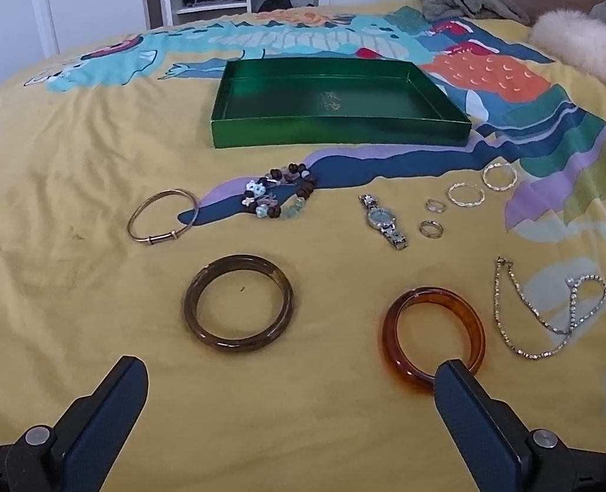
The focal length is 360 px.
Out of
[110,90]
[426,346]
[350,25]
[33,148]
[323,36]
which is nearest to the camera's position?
[426,346]

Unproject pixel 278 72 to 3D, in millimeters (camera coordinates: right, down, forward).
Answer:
(-37, -274, 526)

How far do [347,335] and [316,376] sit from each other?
0.04 m

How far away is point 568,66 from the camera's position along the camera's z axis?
0.46m

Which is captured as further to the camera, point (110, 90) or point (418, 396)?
point (110, 90)

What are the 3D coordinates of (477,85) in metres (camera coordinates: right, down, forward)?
(0.293, -0.269, 0.517)

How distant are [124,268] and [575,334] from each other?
364 millimetres

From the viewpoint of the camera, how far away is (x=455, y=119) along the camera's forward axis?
416 millimetres

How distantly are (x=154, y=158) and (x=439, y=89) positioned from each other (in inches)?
15.14

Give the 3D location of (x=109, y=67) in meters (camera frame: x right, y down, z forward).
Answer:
(-0.422, -0.399, 0.650)

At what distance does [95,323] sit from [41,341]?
47 mm

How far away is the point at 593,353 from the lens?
20.7 cm

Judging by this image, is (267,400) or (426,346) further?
(426,346)

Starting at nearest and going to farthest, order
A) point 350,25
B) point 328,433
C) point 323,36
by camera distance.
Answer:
1. point 328,433
2. point 323,36
3. point 350,25

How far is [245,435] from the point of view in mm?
183

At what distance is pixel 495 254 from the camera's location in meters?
0.27

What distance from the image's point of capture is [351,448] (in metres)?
0.18

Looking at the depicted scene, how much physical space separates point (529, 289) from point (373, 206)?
0.503 feet

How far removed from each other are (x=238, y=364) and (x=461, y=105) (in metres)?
0.46

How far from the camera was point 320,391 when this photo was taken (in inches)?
8.03

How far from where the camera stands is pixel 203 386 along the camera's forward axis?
8.00 inches

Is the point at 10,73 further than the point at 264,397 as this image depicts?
Yes

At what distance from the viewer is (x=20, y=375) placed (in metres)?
0.18
